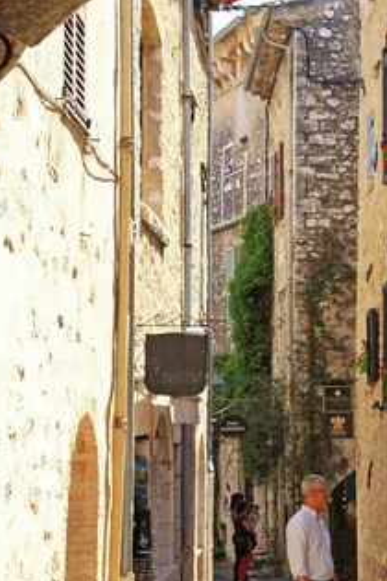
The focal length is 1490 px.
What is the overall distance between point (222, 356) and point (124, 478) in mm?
22881

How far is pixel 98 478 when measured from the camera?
8.98m

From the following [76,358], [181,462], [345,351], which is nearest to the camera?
[76,358]

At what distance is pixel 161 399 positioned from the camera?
496 inches

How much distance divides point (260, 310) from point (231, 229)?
4.97 m

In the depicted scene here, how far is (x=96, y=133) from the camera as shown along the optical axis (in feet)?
29.3

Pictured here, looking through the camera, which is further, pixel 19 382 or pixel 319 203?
pixel 319 203

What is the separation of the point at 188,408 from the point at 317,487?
4291 mm

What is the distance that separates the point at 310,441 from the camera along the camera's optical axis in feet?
84.0

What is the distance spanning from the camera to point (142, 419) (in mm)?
11959

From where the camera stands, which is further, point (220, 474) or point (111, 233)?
point (220, 474)

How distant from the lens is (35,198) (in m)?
6.90

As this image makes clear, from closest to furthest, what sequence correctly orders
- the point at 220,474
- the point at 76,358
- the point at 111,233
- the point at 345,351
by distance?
the point at 76,358, the point at 111,233, the point at 345,351, the point at 220,474

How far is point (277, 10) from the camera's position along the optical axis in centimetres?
2640

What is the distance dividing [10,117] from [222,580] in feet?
68.4

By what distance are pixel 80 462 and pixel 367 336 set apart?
9.69 metres

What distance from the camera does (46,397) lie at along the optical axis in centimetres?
724

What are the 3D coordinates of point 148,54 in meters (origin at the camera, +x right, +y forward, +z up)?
(-0.38, 12.55, 1.99)

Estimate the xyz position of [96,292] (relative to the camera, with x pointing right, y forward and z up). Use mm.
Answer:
(-582, 8972, -11)

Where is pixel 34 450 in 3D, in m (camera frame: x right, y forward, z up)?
(-0.74, 6.91, -0.74)

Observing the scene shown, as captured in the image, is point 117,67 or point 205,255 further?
point 205,255

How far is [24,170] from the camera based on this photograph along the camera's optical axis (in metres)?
6.63

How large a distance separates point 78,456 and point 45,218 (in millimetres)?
2138
